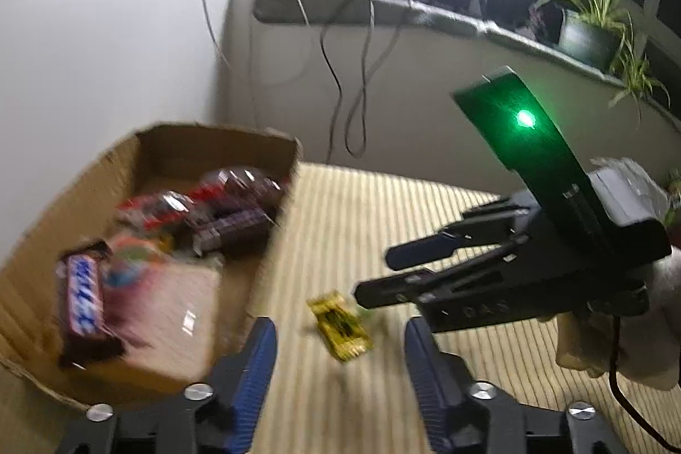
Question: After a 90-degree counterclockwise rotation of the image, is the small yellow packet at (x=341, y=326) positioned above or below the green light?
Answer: Below.

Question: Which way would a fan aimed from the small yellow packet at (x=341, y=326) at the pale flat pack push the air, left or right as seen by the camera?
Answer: Left.

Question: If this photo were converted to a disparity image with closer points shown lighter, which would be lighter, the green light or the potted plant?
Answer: The green light.

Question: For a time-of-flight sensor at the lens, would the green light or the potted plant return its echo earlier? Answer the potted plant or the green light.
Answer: The green light.

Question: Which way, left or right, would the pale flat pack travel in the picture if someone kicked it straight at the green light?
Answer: Right.

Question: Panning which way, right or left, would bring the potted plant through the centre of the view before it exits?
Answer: Right.

